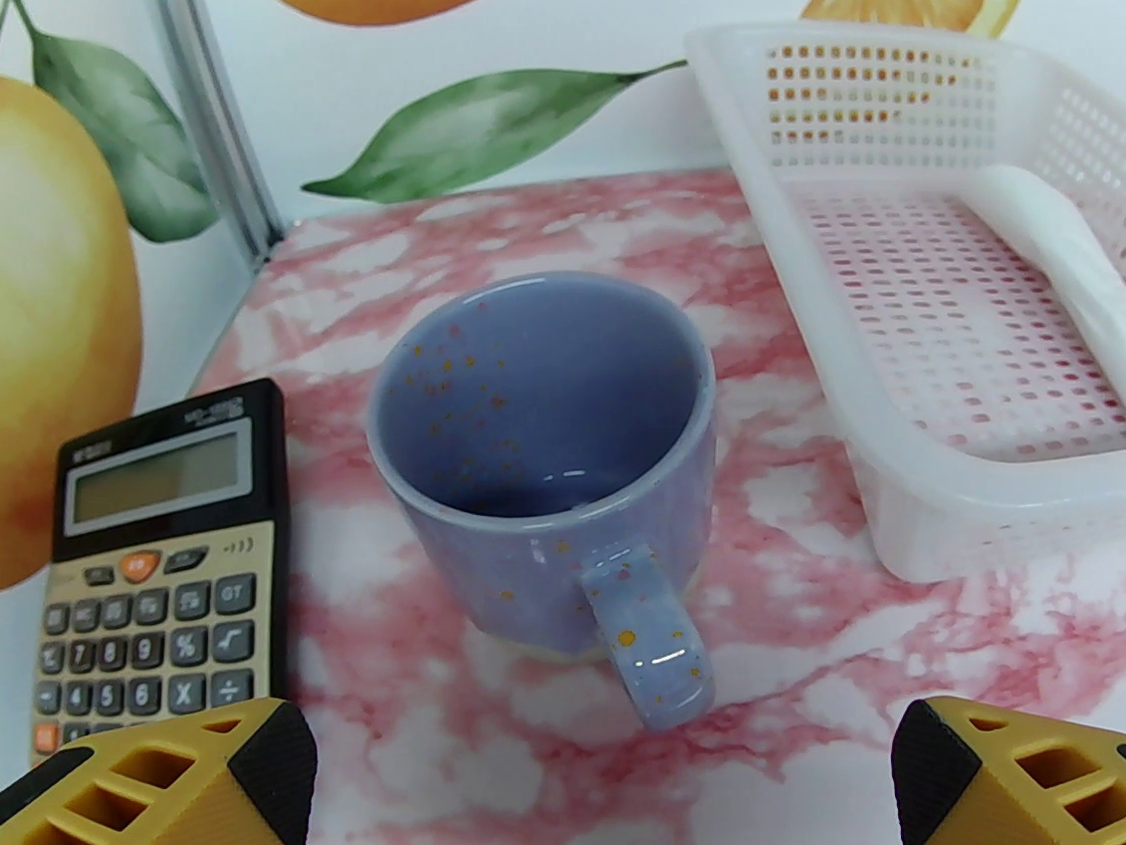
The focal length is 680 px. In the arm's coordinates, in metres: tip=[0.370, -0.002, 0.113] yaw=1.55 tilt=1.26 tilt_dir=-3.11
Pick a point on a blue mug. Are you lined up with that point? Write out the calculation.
Blue mug: pixel (543, 416)
Spot straight below the gripper: (624, 835)
Error right in the picture ≈ -0.017 m
Error up in the picture ≈ 0.131 m
Picture right, in the arm's axes = (cos(yaw), sin(yaw)) = (cos(1.55), sin(1.55)) = (0.021, 1.000)
Picture up, in the arm's axes = (-sin(yaw), cos(yaw)) = (-1.000, 0.021)
Move = error right × picture right + error up × picture up = -0.017 × (0.021, 1.000) + 0.131 × (-1.000, 0.021) = (-0.131, -0.014) m
Target = tip + move = (0.370, -0.002) + (-0.131, -0.014) = (0.239, -0.016) m
Distance to move = √((-0.131)² + (-0.014)²) = 0.132 m
Lined up (within 0.02 m)? 0.132 ≥ 0.02, so no
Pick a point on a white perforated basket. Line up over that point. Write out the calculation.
White perforated basket: pixel (977, 433)
Spot straight below the gripper: (624, 835)
Error right in the picture ≈ 0.155 m
Error up in the picture ≈ 0.132 m
Picture right, in the arm's axes = (cos(yaw), sin(yaw)) = (cos(1.55), sin(1.55)) = (0.021, 1.000)
Picture up, in the arm's axes = (-sin(yaw), cos(yaw)) = (-1.000, 0.021)
Move = error right × picture right + error up × picture up = 0.155 × (0.021, 1.000) + 0.132 × (-1.000, 0.021) = (-0.129, 0.158) m
Target = tip + move = (0.370, -0.002) + (-0.129, 0.158) = (0.241, 0.156) m
Distance to move = √((-0.129)² + 0.158²) = 0.204 m
Lined up before moving (within 0.02 m)? 0.204 ≥ 0.02, so no
